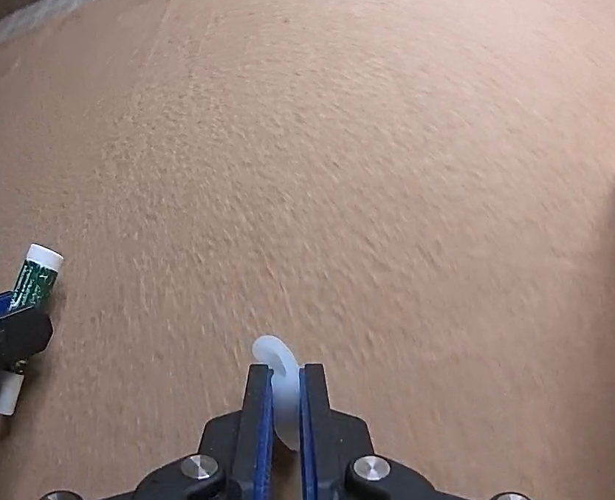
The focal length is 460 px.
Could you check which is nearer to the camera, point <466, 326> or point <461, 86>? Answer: point <466, 326>
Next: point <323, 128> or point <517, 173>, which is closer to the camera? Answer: point <517, 173>
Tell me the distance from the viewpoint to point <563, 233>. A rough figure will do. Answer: 14 centimetres
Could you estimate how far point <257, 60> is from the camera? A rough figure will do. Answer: 21 centimetres
